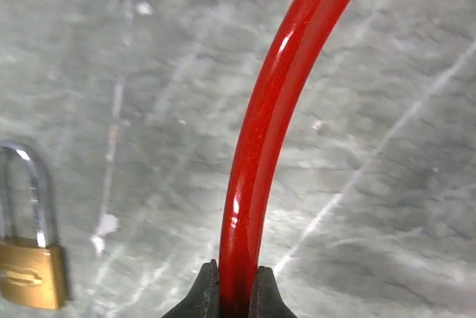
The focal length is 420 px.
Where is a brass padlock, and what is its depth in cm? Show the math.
Location: (29, 261)
Edges: (7, 140), (38, 308)
Size in pixels = √((38 − 7)² + (308 − 140)²) = 171 px
Actual size ≈ 11.4 cm
Distance = focal length × actual size / size in pixels = 420 × 11.4 / 171 = 28.0 cm
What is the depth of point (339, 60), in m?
0.188
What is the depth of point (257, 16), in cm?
19.7
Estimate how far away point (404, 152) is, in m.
0.188
